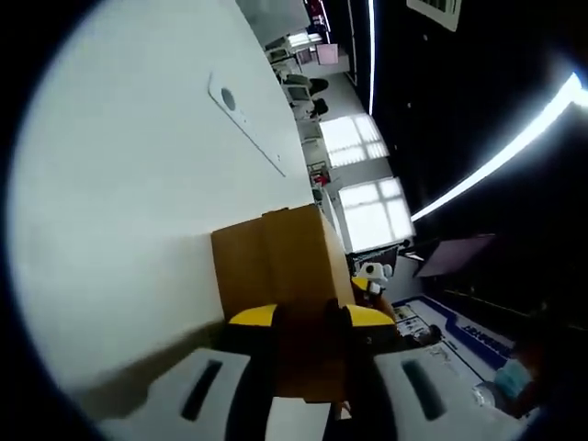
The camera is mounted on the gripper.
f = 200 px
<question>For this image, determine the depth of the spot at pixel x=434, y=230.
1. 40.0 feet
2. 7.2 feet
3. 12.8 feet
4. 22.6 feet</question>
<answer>3. 12.8 feet</answer>
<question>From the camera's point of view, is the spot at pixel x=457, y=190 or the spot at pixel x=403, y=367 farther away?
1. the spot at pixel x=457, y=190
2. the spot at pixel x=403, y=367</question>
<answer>1. the spot at pixel x=457, y=190</answer>
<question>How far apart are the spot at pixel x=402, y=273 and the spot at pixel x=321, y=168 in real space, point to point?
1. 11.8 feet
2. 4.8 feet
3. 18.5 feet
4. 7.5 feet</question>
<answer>1. 11.8 feet</answer>
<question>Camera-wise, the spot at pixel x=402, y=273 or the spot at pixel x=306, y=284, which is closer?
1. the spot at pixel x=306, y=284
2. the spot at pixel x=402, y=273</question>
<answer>1. the spot at pixel x=306, y=284</answer>
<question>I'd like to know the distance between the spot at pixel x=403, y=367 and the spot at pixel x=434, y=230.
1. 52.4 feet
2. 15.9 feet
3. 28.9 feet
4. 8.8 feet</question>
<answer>2. 15.9 feet</answer>
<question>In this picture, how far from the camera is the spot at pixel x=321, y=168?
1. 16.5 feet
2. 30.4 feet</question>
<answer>1. 16.5 feet</answer>
